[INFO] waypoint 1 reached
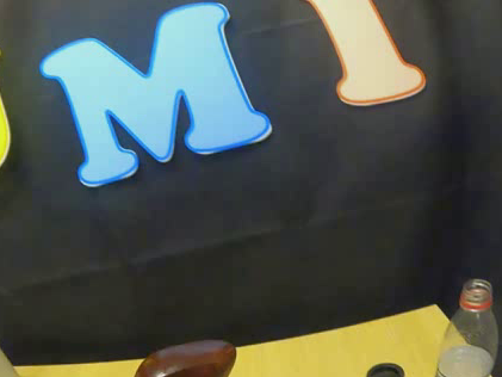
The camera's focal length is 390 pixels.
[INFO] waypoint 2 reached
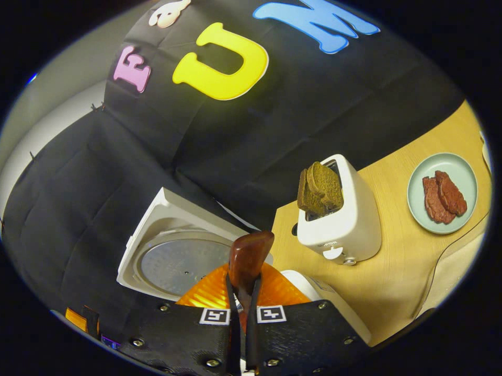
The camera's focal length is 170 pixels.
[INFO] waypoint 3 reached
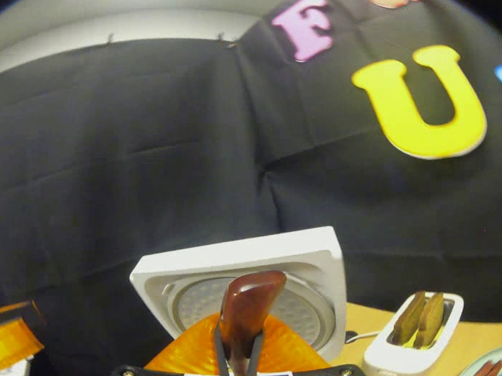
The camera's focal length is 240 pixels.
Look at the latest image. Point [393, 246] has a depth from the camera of 50.9 cm.
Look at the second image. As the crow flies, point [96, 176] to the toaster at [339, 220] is 109.6 cm.
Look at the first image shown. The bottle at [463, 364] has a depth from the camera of 29.3 cm.
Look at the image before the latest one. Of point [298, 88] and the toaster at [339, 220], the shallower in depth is the toaster at [339, 220].
